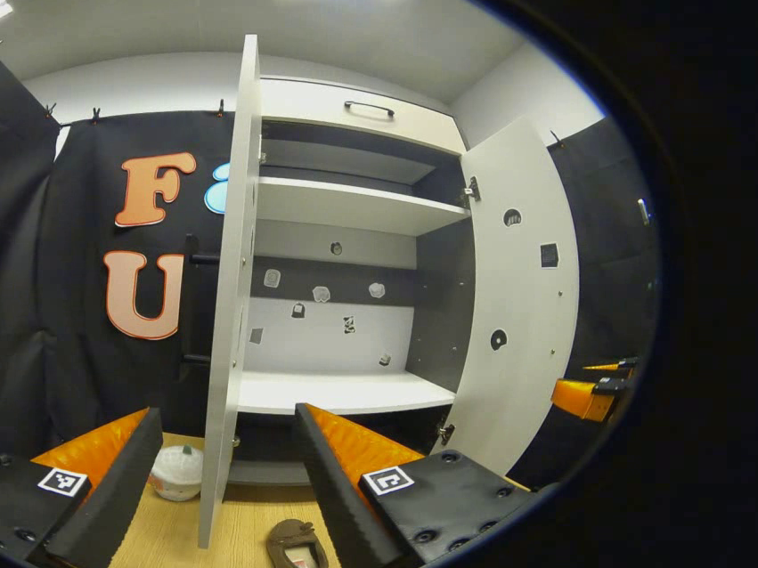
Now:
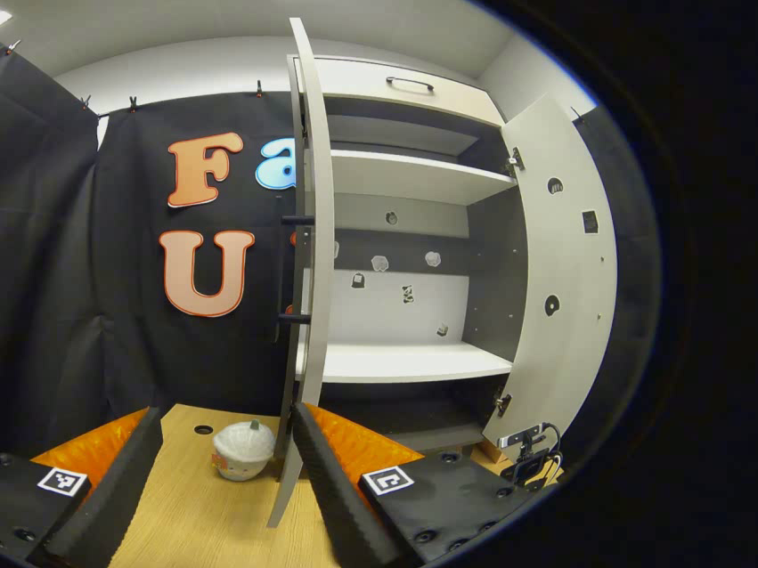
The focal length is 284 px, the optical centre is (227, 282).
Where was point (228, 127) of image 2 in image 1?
[184, 147]
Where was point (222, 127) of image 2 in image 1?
[178, 146]
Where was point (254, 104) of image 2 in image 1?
[213, 124]
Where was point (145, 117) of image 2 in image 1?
[105, 130]
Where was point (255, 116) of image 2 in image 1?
[212, 136]
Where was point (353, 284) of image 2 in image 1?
[293, 314]
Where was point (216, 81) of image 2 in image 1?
[181, 99]
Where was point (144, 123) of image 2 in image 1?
[103, 136]
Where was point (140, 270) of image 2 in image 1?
[83, 288]
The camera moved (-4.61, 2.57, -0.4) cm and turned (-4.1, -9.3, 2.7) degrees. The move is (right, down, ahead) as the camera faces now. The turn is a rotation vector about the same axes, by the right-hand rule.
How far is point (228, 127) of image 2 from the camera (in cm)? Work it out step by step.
Same point in image 1: (184, 147)
Lens distortion: too large to triangulate
Depth by eye: about 99.3 cm
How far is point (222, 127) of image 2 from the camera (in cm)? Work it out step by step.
Same point in image 1: (178, 146)
Lens distortion: too large to triangulate
Depth by eye: about 99.9 cm
